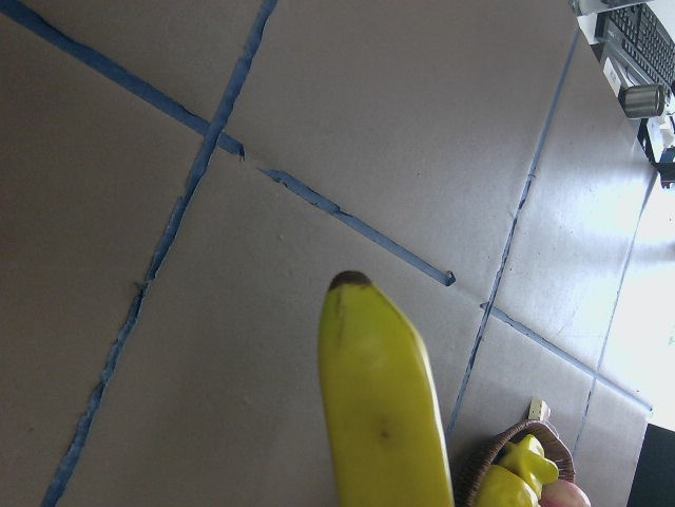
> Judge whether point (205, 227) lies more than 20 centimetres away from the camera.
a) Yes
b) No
a)
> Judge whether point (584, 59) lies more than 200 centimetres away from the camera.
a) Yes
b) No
b)
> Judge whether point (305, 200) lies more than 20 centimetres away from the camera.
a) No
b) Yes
b)
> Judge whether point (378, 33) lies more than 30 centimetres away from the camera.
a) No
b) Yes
b)
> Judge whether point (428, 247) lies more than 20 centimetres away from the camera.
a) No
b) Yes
b)
